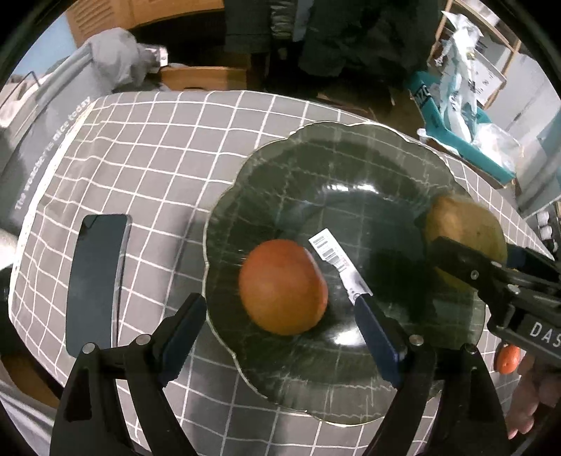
Suppose the dark phone is dragged straight away from the orange at (284, 286). Which way does it move in the camera's view, left or right? -> Left.
On the horizontal interval spanning the centers of the dark phone and the orange at (284, 286), which end, right or left, is the orange at (284, 286) at? -> Right.
